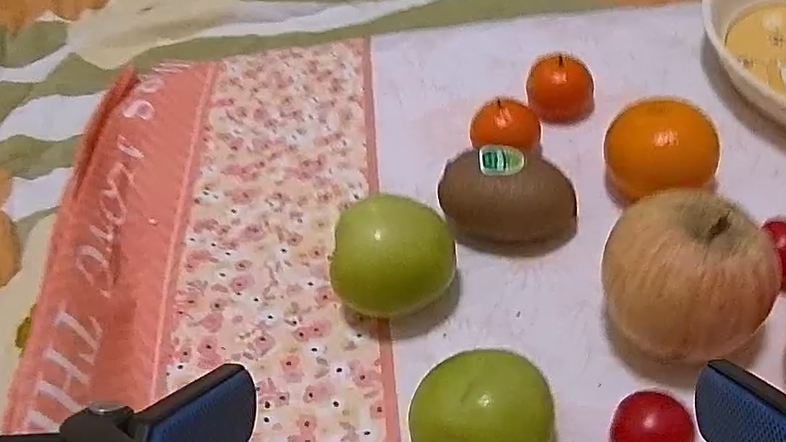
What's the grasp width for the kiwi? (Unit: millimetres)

Close to 45 mm.

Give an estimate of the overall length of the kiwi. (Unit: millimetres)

My estimate is 64 mm.

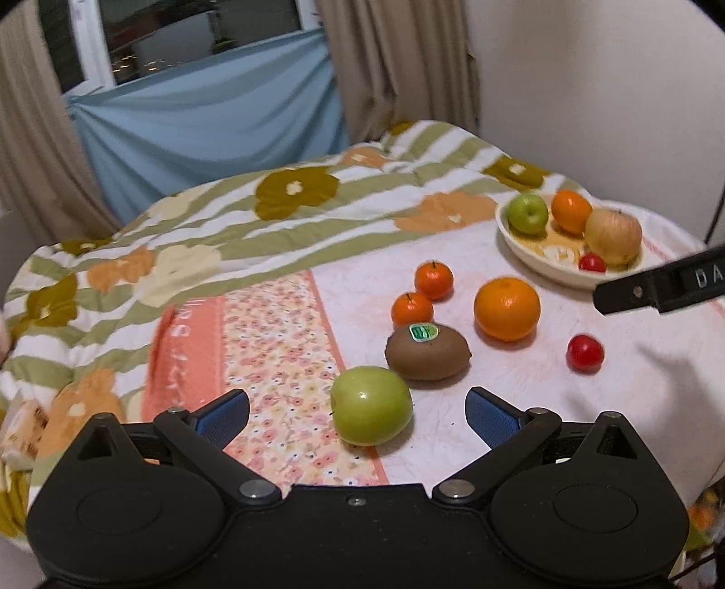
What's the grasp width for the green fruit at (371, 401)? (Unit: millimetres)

Close to 54 mm.

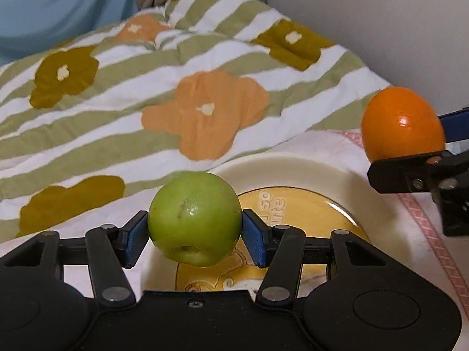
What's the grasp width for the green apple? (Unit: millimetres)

Close to 48 mm.

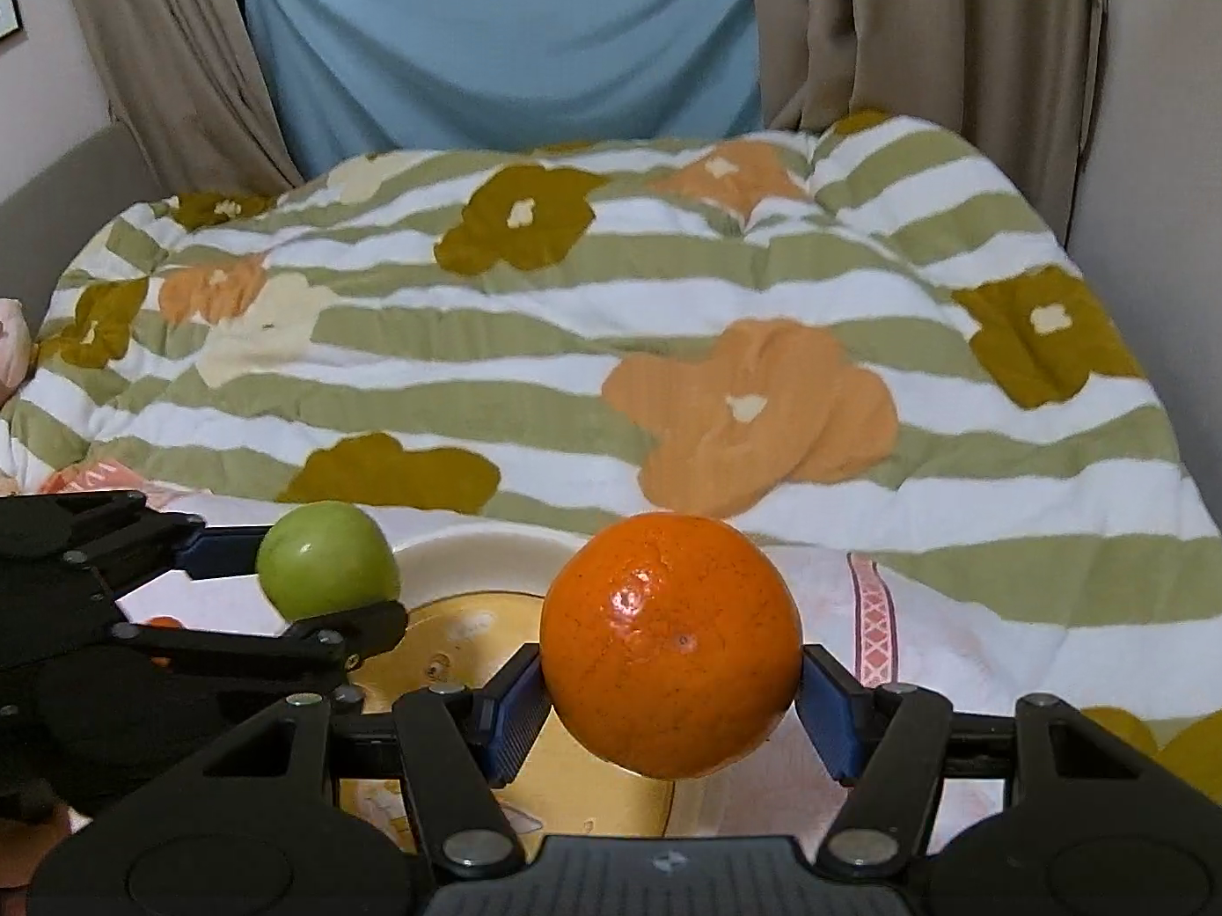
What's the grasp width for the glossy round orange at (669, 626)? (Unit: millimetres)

Close to 53 mm.

